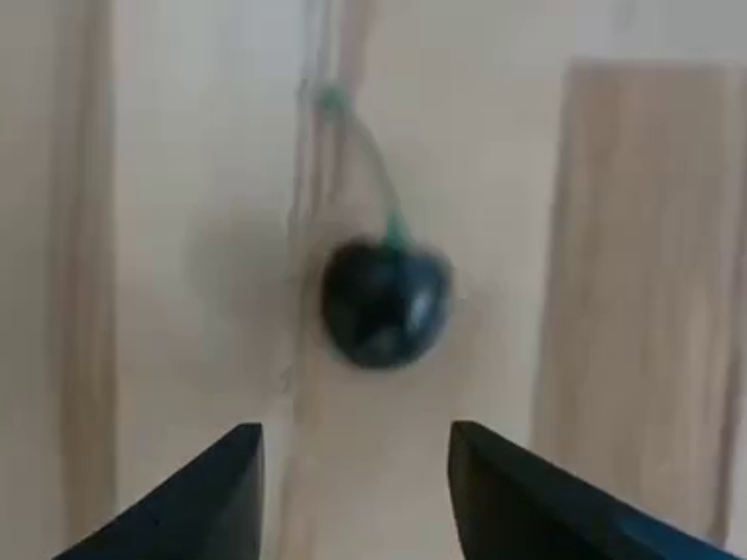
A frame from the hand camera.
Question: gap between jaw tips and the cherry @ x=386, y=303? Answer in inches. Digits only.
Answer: 1.0

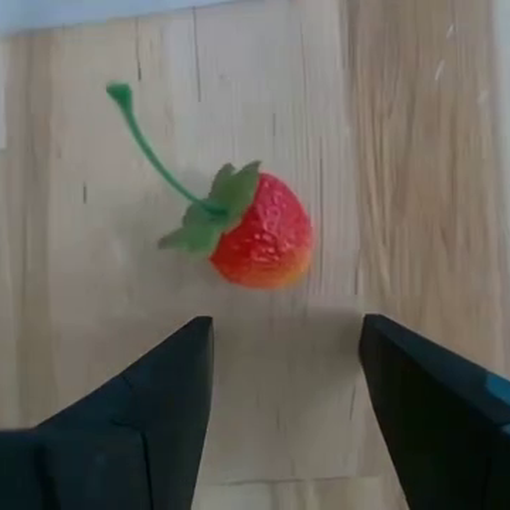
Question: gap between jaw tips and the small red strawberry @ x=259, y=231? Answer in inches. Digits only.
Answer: 1.1

